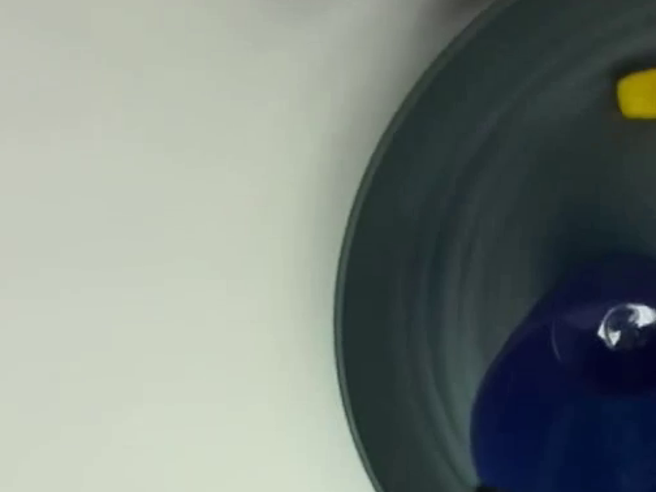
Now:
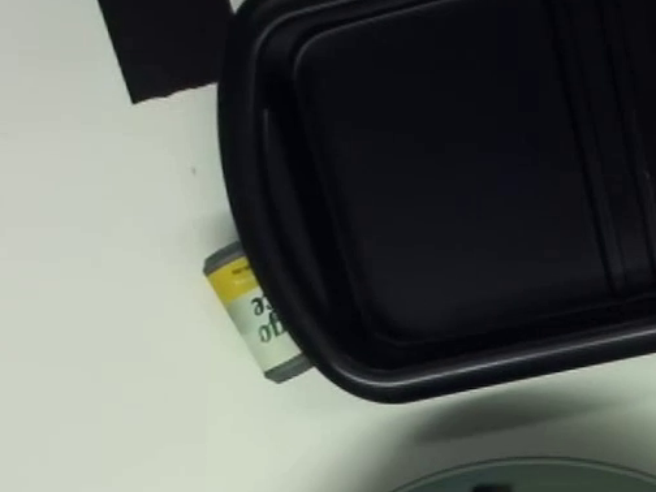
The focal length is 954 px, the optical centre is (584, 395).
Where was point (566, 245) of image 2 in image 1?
out of view
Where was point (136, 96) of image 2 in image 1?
out of view
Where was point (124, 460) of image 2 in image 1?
[83, 173]
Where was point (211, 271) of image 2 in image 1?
out of view
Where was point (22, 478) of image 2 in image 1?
out of view
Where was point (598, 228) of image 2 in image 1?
out of view
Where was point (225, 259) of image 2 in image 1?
out of view
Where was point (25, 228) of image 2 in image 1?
out of view
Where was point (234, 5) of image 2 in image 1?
out of view
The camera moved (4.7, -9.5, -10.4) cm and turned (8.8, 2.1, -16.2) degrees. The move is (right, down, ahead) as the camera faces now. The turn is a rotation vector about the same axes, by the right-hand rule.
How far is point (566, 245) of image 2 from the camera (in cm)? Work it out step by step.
In image 1: out of view, so can't triangulate
Depth by eye ≈ 36.3 cm
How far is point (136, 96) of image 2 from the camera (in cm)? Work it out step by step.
In image 1: out of view, so can't triangulate
Depth by eye ≈ 36.7 cm
